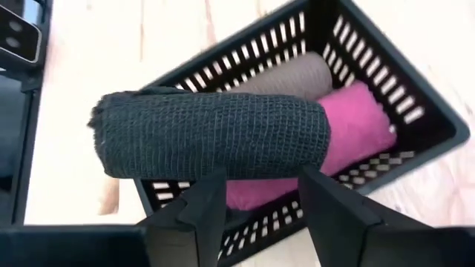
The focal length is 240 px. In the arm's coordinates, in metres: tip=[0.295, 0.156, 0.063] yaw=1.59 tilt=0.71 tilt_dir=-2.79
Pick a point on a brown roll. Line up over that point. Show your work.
Brown roll: at (286, 78)
Going straight down, the gripper lands at: (261, 176)
Error right in the picture ≈ 0.013 m
Error up in the picture ≈ 0.059 m
Picture right, in the arm's axes = (cos(yaw), sin(yaw)) = (cos(1.59), sin(1.59)) = (-0.019, 1.000)
Picture up, in the arm's axes = (-sin(yaw), cos(yaw)) = (-1.000, -0.019)
Move = error right · picture right + error up · picture up = 0.013 · (-0.019, 1.000) + 0.059 · (-1.000, -0.019) = (-0.059, 0.012) m
Target = tip + move = (0.295, 0.156) + (-0.059, 0.012) = (0.236, 0.168) m
Distance to move = √((-0.059)² + 0.012²) = 0.060 m
Lined up before moving (within 0.02 m)? 0.060 ≥ 0.02, so no
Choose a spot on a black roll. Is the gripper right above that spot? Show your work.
Black roll: at (211, 135)
Going straight down, the gripper lands at: (261, 176)
Error right in the picture ≈ -0.018 m
Error up in the picture ≈ 0.015 m
Picture right, in the arm's axes = (cos(yaw), sin(yaw)) = (cos(1.59), sin(1.59)) = (-0.019, 1.000)
Picture up, in the arm's axes = (-sin(yaw), cos(yaw)) = (-1.000, -0.019)
Move = error right · picture right + error up · picture up = -0.018 · (-0.019, 1.000) + 0.015 · (-1.000, -0.019) = (-0.015, -0.018) m
Target = tip + move = (0.295, 0.156) + (-0.015, -0.018) = (0.280, 0.138) m
Distance to move = √((-0.015)² + (-0.018)²) = 0.023 m
Lined up (within 0.02 m)? 0.023 ≥ 0.02, so no
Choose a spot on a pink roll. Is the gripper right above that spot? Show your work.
Pink roll: at (352, 130)
Going straight down, the gripper lands at: (261, 176)
Error right in the picture ≈ 0.044 m
Error up in the picture ≈ 0.025 m
Picture right, in the arm's axes = (cos(yaw), sin(yaw)) = (cos(1.59), sin(1.59)) = (-0.019, 1.000)
Picture up, in the arm's axes = (-sin(yaw), cos(yaw)) = (-1.000, -0.019)
Move = error right · picture right + error up · picture up = 0.044 · (-0.019, 1.000) + 0.025 · (-1.000, -0.019) = (-0.026, 0.044) m
Target = tip + move = (0.295, 0.156) + (-0.026, 0.044) = (0.269, 0.200) m
Distance to move = √((-0.026)² + 0.044²) = 0.051 m
Lined up (within 0.02 m)? 0.051 ≥ 0.02, so no
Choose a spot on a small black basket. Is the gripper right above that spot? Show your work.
Small black basket: at (415, 96)
Going straight down, the gripper lands at: (261, 176)
Error right in the picture ≈ 0.072 m
Error up in the picture ≈ 0.036 m
Picture right, in the arm's axes = (cos(yaw), sin(yaw)) = (cos(1.59), sin(1.59)) = (-0.019, 1.000)
Picture up, in the arm's axes = (-sin(yaw), cos(yaw)) = (-1.000, -0.019)
Move = error right · picture right + error up · picture up = 0.072 · (-0.019, 1.000) + 0.036 · (-1.000, -0.019) = (-0.037, 0.071) m
Target = tip + move = (0.295, 0.156) + (-0.037, 0.071) = (0.258, 0.227) m
Distance to move = √((-0.037)² + 0.071²) = 0.080 m
Lined up (within 0.02 m)? 0.080 ≥ 0.02, so no
